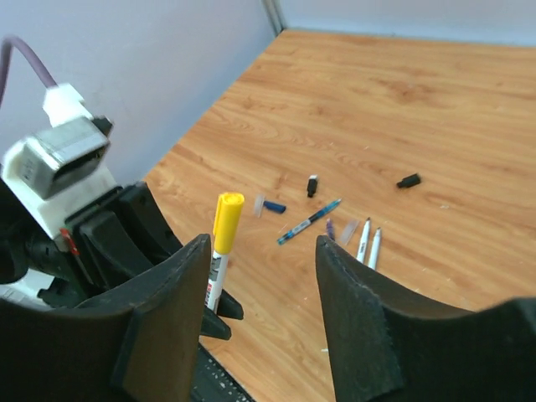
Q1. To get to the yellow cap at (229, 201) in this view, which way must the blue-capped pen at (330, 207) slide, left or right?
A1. Left

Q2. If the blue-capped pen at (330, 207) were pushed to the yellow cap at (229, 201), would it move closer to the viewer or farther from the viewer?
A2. Closer

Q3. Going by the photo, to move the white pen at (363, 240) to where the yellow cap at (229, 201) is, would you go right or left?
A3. Left

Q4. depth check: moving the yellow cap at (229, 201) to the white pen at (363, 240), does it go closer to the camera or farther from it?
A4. Farther

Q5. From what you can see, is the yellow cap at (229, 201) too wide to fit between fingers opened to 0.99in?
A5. No

